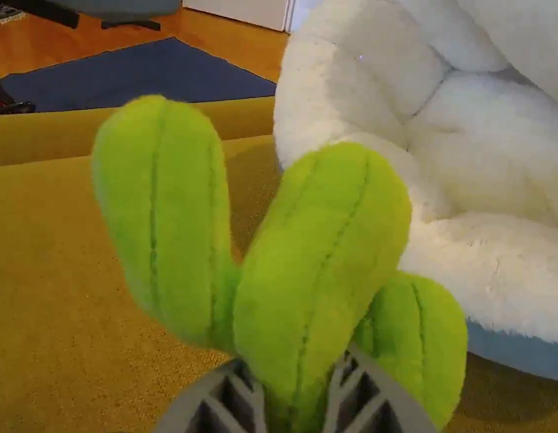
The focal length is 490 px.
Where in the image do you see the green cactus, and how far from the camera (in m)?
(284, 260), 0.103 m

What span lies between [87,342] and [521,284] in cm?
29.6

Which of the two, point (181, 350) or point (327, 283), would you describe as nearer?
point (327, 283)

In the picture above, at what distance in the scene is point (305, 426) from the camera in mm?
100

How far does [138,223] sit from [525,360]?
28.9 centimetres

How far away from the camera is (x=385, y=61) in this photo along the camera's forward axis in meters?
0.521

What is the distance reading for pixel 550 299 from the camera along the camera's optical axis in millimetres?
277

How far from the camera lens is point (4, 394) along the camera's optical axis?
0.298m

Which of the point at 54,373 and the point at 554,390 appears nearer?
the point at 54,373

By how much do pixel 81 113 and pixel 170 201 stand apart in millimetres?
669

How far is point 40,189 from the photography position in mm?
482

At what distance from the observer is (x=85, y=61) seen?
242.5 cm

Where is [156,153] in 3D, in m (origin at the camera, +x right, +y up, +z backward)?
(-0.026, 0.013, -0.101)

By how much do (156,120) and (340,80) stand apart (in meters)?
0.401

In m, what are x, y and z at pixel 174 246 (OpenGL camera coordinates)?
(-0.022, -0.006, -0.100)

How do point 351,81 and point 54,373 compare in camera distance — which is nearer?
point 54,373

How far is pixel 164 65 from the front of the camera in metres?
2.534

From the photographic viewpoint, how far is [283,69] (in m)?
0.506
